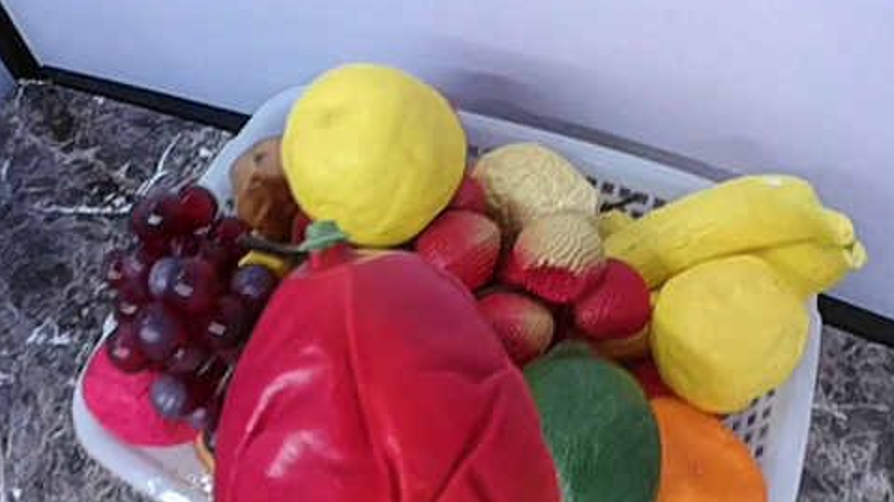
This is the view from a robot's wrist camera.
Query: Quick check: is the yellow fruit seen at <372, 141> less than 5cm wide?
Result: nope
Query: Direction in the image for moving the yellow fruit seen at <372, 141> to the red fruit seen at <463, 240>? Answer up or down.
Result: down
